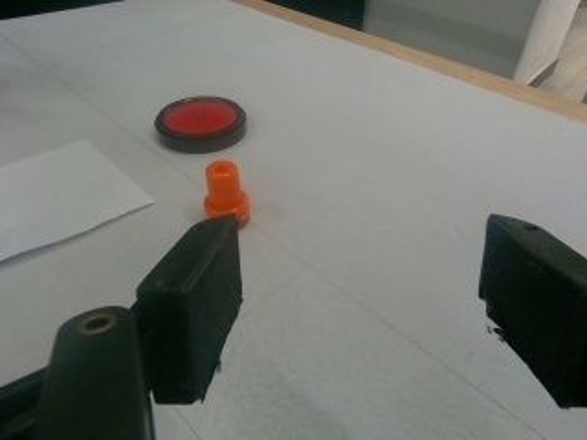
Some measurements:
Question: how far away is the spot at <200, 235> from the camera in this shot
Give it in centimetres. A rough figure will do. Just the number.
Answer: 9

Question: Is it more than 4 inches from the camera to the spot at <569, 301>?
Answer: nope

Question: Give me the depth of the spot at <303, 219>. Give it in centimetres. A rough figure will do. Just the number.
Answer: 25

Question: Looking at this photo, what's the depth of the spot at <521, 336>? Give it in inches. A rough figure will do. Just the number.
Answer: 3

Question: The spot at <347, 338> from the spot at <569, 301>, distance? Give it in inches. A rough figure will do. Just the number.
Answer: 5

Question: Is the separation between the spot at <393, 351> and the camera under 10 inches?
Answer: yep

